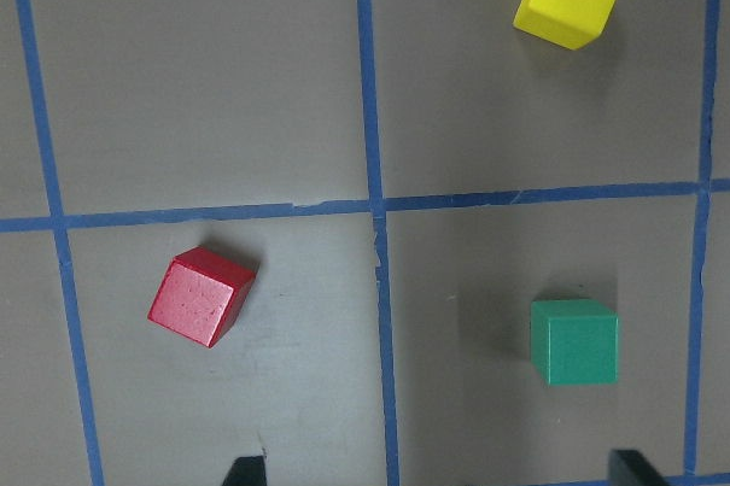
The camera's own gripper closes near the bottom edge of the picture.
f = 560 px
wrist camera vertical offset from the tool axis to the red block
1.8 centimetres up
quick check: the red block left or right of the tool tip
left
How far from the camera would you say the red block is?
approximately 37.5 centimetres
